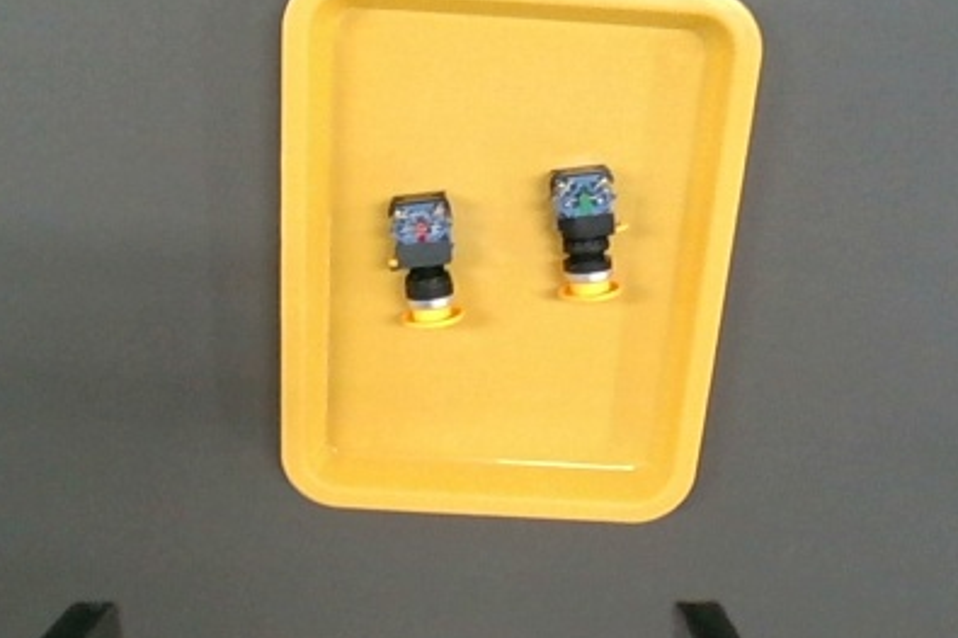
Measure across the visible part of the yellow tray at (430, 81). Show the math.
True size: about 26.5 cm
Opposite edges: (281, 232), (729, 258)
Size in the image = sqrt((729 - 281)^2 + (258 - 232)^2) = 449 px
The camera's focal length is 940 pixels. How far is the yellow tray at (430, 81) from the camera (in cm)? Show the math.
Distance = focal length * true size / size in the image = 940 * 26.5 / 449 = 55.5 cm
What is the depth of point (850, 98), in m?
0.55
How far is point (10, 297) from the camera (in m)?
0.60
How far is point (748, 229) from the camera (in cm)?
57.8
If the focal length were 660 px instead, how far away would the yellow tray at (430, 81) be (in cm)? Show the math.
Distance = focal length * true size / size in the image = 660 * 26.5 / 449 = 39.0 cm
